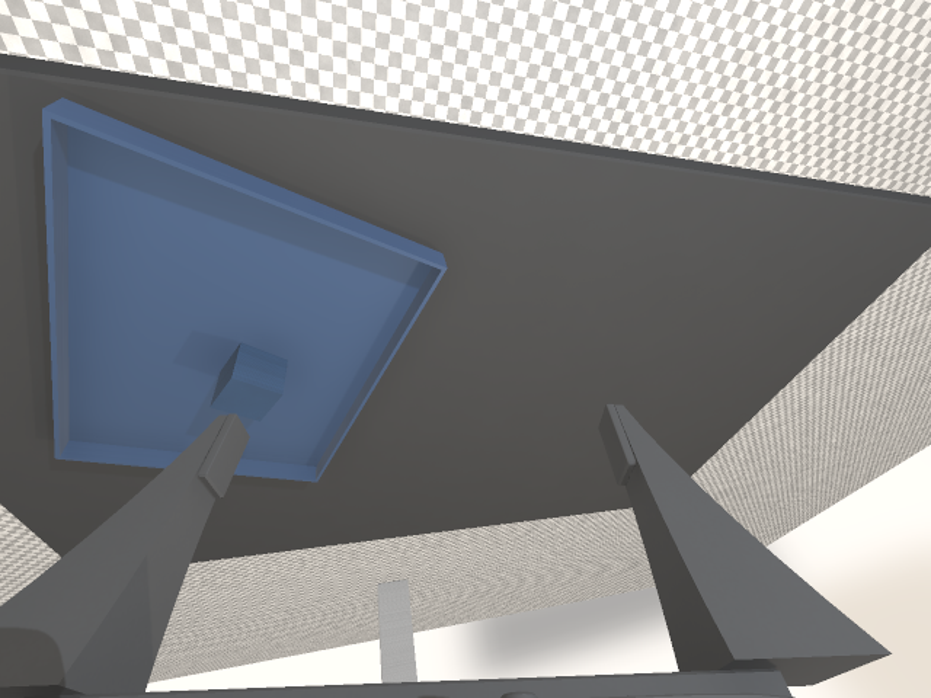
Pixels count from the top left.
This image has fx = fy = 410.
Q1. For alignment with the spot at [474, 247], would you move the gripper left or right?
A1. Right

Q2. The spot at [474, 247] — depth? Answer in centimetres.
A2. About 32.2 centimeters

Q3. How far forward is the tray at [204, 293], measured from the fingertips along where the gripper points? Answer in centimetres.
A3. About 18.2 centimeters

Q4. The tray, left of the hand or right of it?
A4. Left

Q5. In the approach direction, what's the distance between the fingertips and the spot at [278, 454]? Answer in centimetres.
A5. About 19.1 centimeters

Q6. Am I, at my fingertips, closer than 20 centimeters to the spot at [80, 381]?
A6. No

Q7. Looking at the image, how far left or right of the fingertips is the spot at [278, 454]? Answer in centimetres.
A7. Left: 18.4 centimeters

